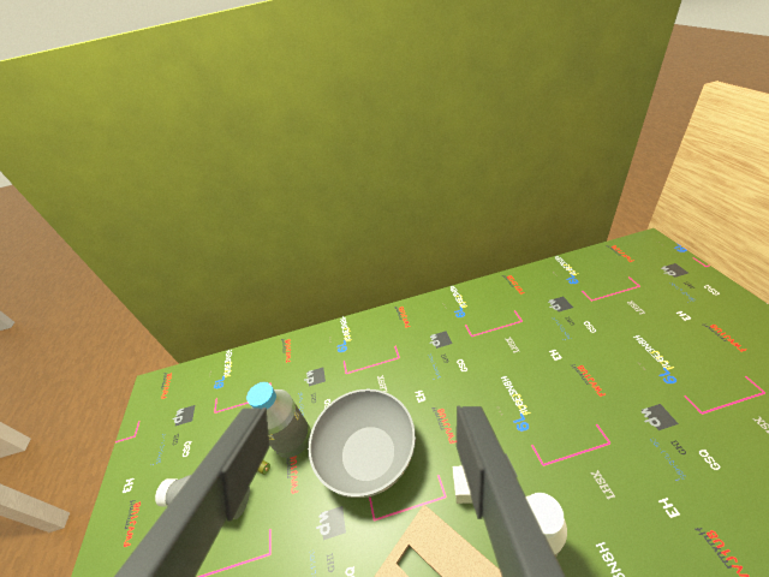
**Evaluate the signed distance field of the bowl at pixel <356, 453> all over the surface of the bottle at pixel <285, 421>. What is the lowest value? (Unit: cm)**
2 cm

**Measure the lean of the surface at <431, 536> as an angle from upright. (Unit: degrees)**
90 degrees

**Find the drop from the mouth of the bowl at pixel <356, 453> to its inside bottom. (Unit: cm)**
4 cm

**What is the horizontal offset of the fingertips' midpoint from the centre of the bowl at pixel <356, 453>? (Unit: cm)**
15 cm

